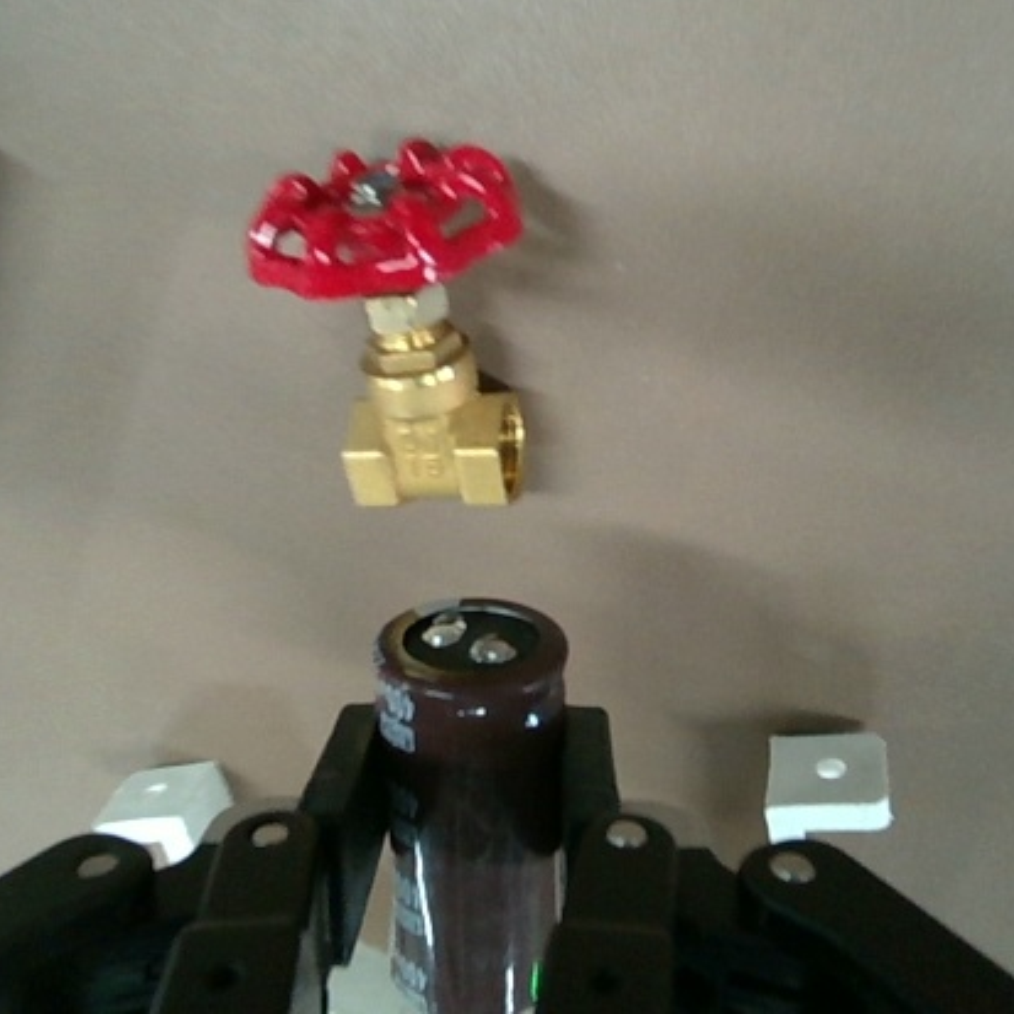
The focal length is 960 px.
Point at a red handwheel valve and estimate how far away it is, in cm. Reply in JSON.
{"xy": [384, 229], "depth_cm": 16.3}
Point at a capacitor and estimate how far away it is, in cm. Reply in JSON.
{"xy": [470, 693], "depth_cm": 13.8}
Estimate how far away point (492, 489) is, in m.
0.196
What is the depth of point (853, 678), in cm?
21.8
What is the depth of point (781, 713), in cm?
22.4
